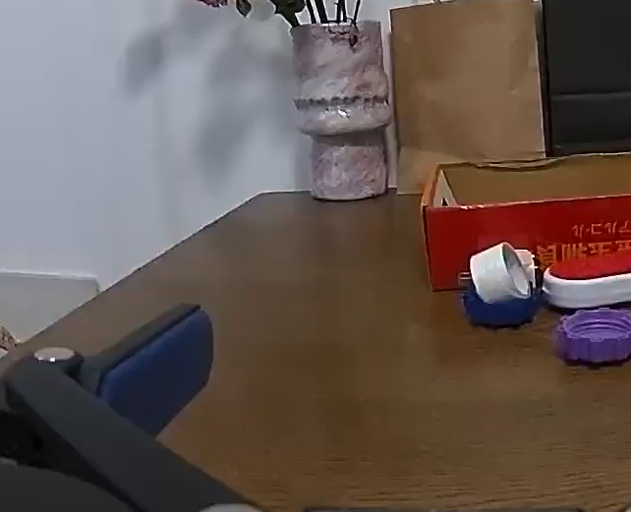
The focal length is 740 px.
1. What's the depth to the spot at pixel 185,157 in inches? Leave out the unit.
46.1
2. What distance separates the spot at pixel 147,35 from the camera in inches? Leave out the unit.
44.5
3. Is the spot at pixel 362,70 less than 80 in away from where the picture was taken? True or false?
true
4. Find the distance between the spot at pixel 439,492 and the camera. (Unit: inches) Leave out the unit.
12.9
5. Estimate how far from the lens the spot at pixel 23,307 is. (Unit: inches) Leave out the unit.
53.0
6. Could you estimate how far the spot at pixel 264,56 is from the camera in inches? Leave out the unit.
42.8
7. What distance is the spot at pixel 28,16 from the camera at in inches? Leave out the unit.
46.7
